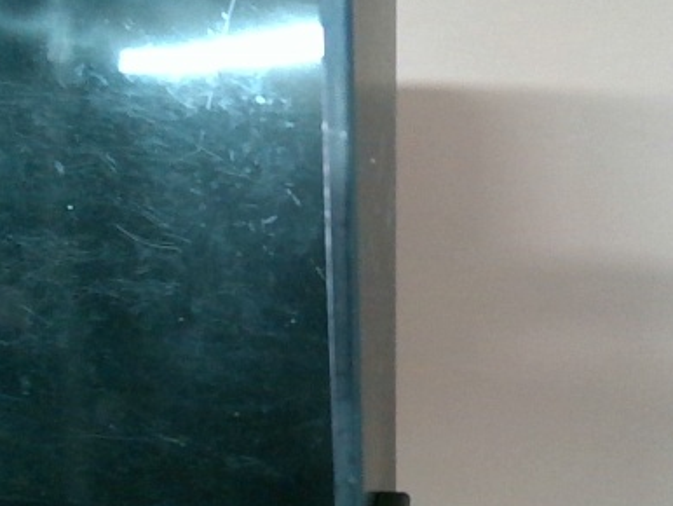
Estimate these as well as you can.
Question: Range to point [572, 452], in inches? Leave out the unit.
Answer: 13.7

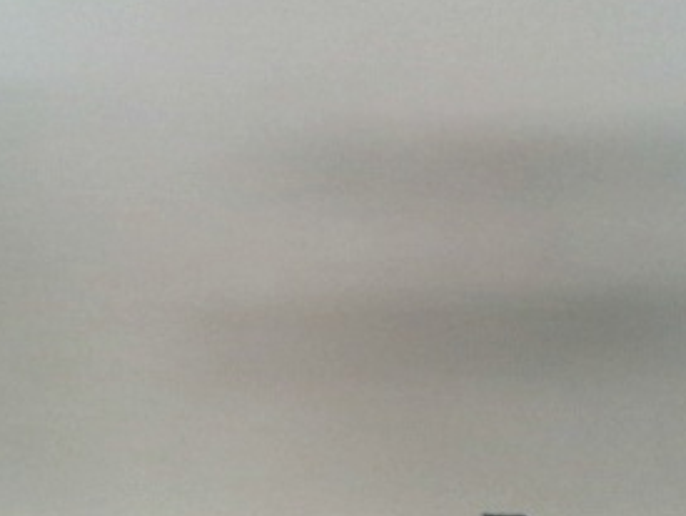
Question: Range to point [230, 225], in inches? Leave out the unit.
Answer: 17.5

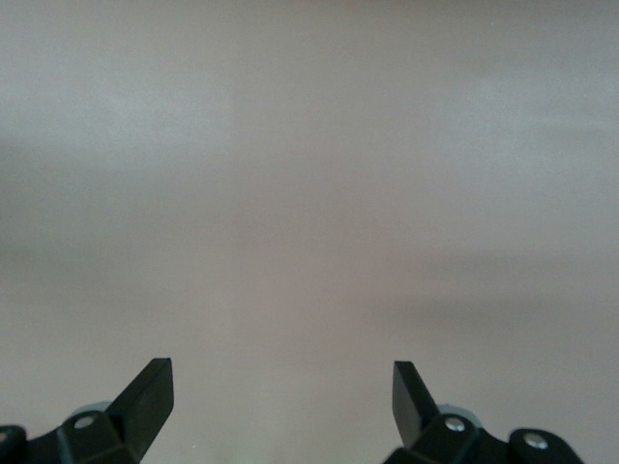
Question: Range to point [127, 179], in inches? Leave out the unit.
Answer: 22.1

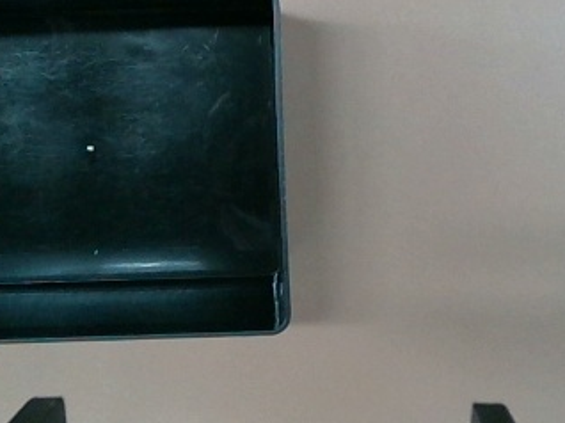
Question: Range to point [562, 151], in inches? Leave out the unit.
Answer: 21.8

